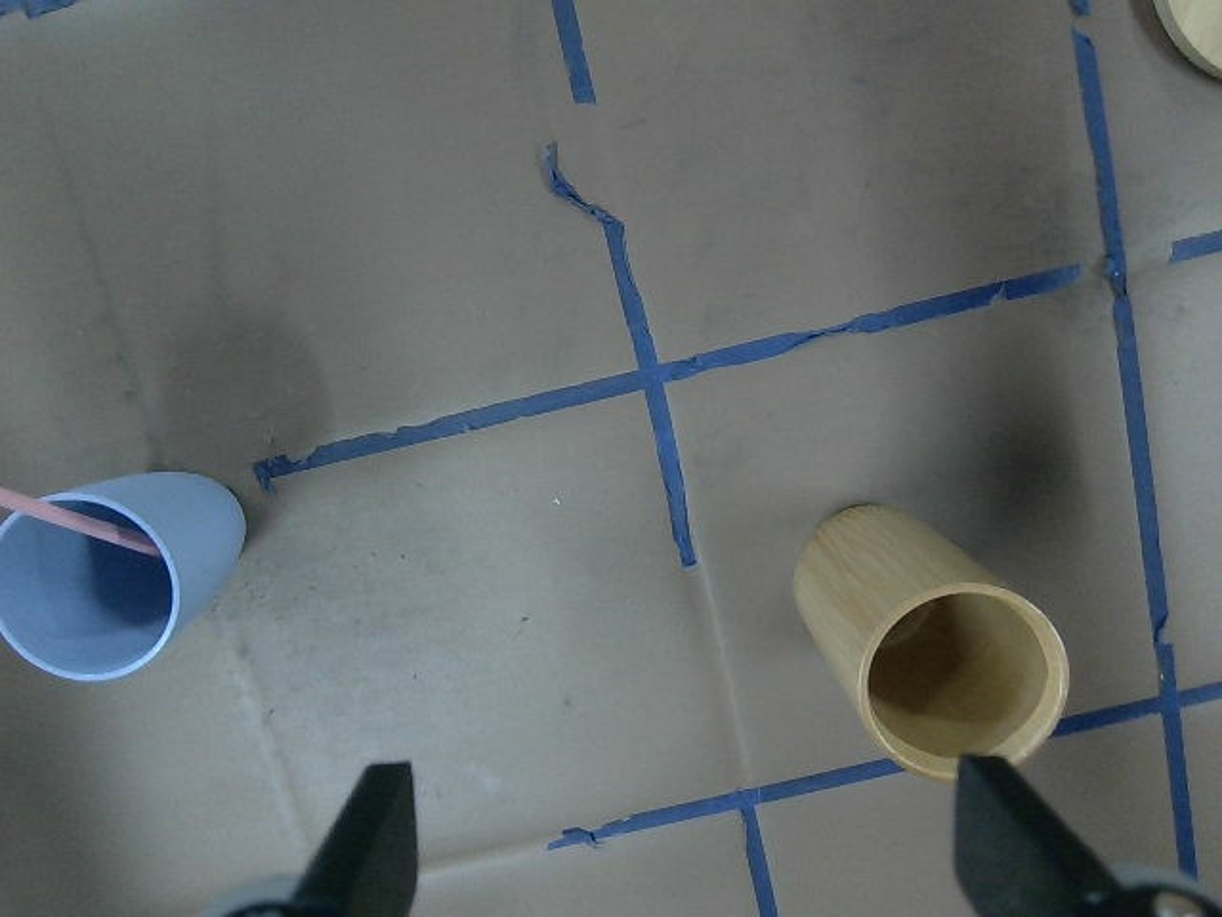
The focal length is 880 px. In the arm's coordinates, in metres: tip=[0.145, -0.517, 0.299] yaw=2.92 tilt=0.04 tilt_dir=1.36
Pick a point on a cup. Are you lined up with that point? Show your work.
Cup: pixel (104, 575)
Where the gripper would land: (640, 495)
Gap right in the image ≈ -0.250 m
Gap up in the image ≈ -0.025 m
Image right, in the arm's axes = (cos(yaw), sin(yaw)) = (cos(2.92), sin(2.92)) = (-0.976, 0.220)
Image up, in the arm's axes = (-sin(yaw), cos(yaw)) = (-0.220, -0.976)
Move = gap right × image right + gap up × image up = -0.250 × (-0.976, 0.220) + (-0.025) × (-0.220, -0.976) = (0.249, -0.031) m
New position = tip + move = (0.145, -0.517) + (0.249, -0.031) = (0.394, -0.548) m
Length of the move = √(0.249² + (-0.031)²) = 0.251 m
Lined up (within 0.02 m)? 0.251 ≥ 0.02, so no
